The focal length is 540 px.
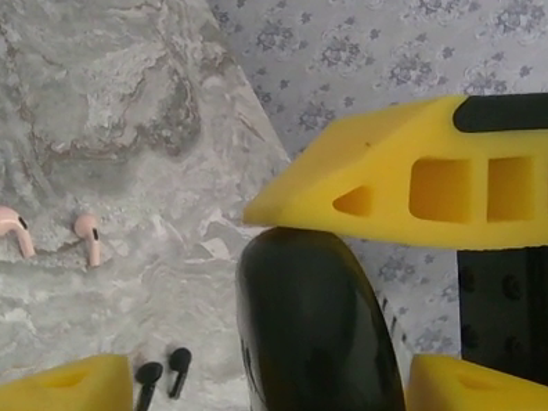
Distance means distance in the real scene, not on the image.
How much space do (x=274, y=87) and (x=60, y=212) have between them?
42.9cm

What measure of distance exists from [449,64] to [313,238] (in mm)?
604

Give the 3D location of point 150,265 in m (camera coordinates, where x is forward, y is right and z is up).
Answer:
(0.378, -0.086, -0.041)

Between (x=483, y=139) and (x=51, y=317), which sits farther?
(x=51, y=317)

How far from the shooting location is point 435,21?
618 mm

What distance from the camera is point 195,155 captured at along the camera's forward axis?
1.572ft

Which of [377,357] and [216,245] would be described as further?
[216,245]

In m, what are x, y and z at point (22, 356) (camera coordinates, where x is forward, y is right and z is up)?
(0.274, -0.127, -0.076)

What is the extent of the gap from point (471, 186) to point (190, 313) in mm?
331

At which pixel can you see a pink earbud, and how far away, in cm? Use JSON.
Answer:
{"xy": [10, 227], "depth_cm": 28.2}

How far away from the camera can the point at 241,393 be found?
41.3 centimetres

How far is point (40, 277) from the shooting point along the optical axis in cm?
29.9

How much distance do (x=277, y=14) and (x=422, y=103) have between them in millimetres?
620

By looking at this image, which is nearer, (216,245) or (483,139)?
(483,139)

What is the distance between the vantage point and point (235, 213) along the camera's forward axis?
0.502m

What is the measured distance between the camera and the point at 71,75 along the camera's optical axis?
378mm

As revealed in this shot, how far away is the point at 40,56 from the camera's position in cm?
35.9

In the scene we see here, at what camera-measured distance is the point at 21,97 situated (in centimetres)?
33.1

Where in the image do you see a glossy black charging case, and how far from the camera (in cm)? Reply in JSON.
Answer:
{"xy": [321, 374], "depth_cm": 7.3}
